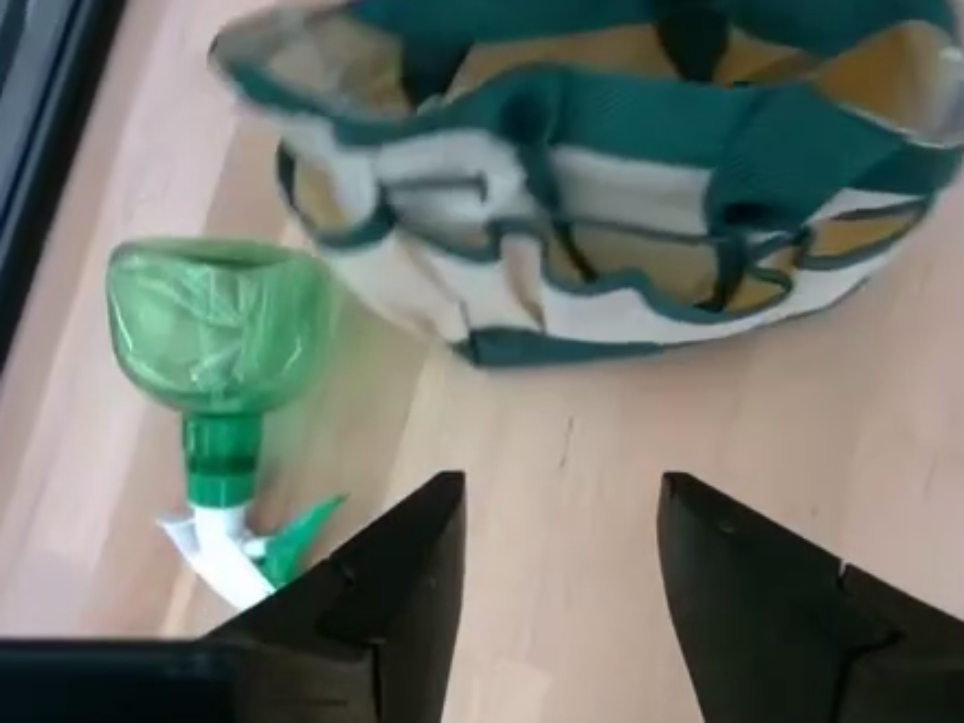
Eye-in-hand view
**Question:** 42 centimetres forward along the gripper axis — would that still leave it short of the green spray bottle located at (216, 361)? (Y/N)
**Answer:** N.

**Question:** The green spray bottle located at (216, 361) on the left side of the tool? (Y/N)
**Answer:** Y.

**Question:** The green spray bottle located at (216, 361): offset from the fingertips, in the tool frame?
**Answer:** Left: 12.2 centimetres; down: 3.5 centimetres; forward: 17.2 centimetres.

